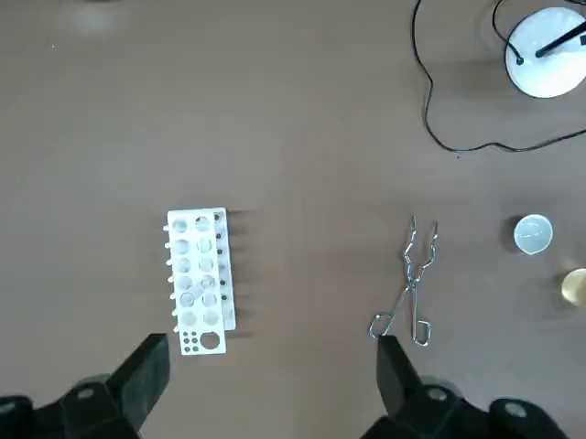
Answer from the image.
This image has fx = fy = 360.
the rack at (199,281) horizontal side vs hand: left
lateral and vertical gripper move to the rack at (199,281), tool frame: left: 0.14 metres and down: 0.08 metres
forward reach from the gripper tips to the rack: 0.37 metres
